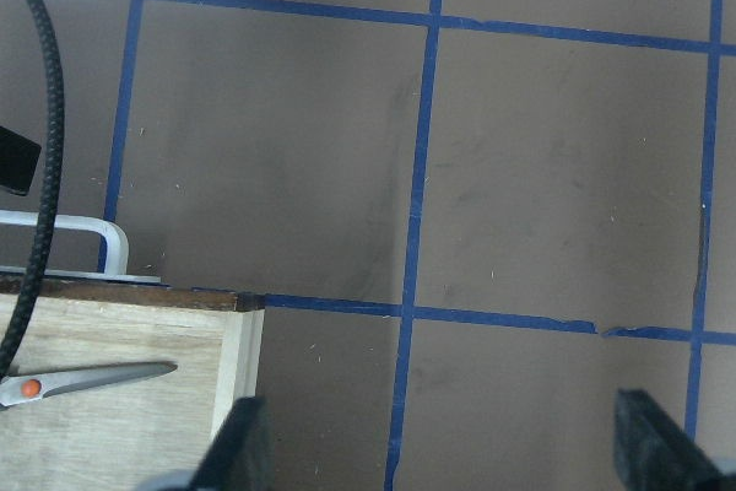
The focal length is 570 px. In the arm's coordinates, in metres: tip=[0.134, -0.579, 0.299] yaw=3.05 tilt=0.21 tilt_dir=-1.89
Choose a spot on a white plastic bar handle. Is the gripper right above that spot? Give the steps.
White plastic bar handle: pixel (115, 238)
Spot straight below the gripper: (396, 308)
Gap right in the image ≈ -0.160 m
Gap up in the image ≈ 0.054 m
Image right, in the arm's axes = (cos(yaw), sin(yaw)) = (cos(3.05), sin(3.05)) = (-0.996, 0.091)
Image up, in the arm's axes = (-sin(yaw), cos(yaw)) = (-0.091, -0.996)
Move = gap right × image right + gap up × image up = -0.160 × (-0.996, 0.091) + 0.054 × (-0.091, -0.996) = (0.154, -0.068) m
Target = tip + move = (0.134, -0.579) + (0.154, -0.068) = (0.288, -0.647) m
Length of the move = √(0.154² + (-0.068)²) = 0.168 m
Lined up (within 0.02 m)? 0.168 ≥ 0.02, so no
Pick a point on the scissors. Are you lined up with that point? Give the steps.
Scissors: pixel (31, 387)
Spot straight below the gripper: (396, 308)
Gap right in the image ≈ -0.217 m
Gap up in the image ≈ -0.031 m
Image right, in the arm's axes = (cos(yaw), sin(yaw)) = (cos(3.05), sin(3.05)) = (-0.996, 0.091)
Image up, in the arm's axes = (-sin(yaw), cos(yaw)) = (-0.091, -0.996)
Move = gap right × image right + gap up × image up = -0.217 × (-0.996, 0.091) + (-0.031) × (-0.091, -0.996) = (0.219, 0.011) m
Target = tip + move = (0.134, -0.579) + (0.219, 0.011) = (0.353, -0.568) m
Length of the move = √(0.219² + 0.011²) = 0.219 m
Lined up (within 0.02 m)? 0.219 ≥ 0.02, so no
